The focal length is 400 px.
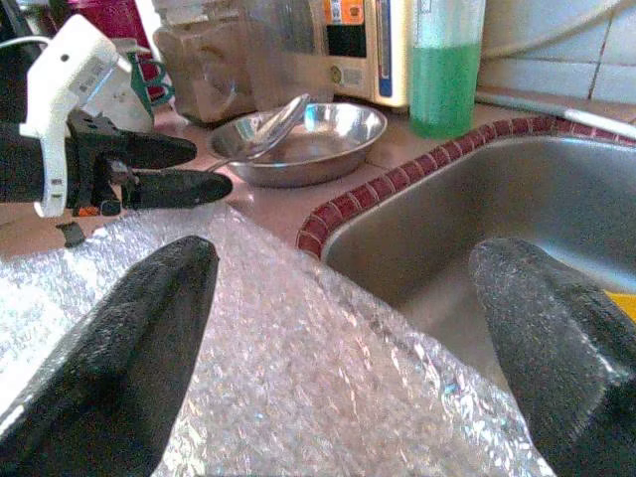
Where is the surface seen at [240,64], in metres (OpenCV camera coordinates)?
(-0.087, -0.194, 0.453)

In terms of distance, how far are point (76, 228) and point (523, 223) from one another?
0.408 metres

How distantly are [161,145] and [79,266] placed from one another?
0.120 metres

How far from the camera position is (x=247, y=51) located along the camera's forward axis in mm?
446

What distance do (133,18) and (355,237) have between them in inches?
22.38

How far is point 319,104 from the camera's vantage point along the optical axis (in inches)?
16.16

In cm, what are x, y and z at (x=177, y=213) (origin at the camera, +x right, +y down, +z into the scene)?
(-9.9, -1.5, 28.2)

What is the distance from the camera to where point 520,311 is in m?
0.078

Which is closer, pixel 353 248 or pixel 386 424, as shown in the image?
pixel 386 424

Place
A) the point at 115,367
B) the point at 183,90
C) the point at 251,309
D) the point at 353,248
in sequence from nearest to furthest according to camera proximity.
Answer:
the point at 115,367 < the point at 251,309 < the point at 353,248 < the point at 183,90

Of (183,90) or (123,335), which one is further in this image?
(183,90)

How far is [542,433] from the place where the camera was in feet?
0.236

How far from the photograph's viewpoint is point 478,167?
1.252ft

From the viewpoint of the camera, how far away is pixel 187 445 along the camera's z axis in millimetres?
137

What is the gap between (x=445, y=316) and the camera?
0.371m

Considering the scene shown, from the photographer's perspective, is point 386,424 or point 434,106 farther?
point 434,106

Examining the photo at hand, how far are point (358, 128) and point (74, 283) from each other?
0.259 m

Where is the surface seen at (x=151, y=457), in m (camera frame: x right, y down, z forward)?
(-0.028, 0.038, 0.067)

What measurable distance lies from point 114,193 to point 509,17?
0.450 m

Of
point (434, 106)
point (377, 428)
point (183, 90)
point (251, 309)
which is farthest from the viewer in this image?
point (183, 90)

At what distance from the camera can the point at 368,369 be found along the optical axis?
0.153 meters

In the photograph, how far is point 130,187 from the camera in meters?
0.253

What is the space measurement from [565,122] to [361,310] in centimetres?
31.9
